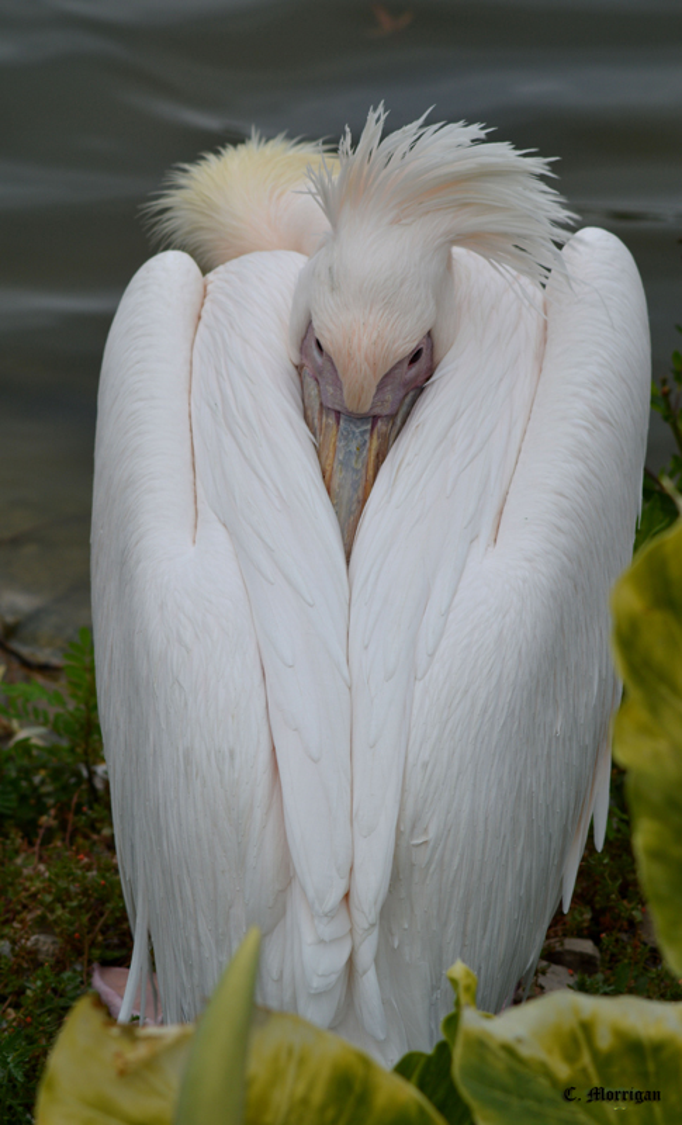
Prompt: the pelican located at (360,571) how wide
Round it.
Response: approximately 14 inches

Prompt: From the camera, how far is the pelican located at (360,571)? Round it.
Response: approximately 43 inches

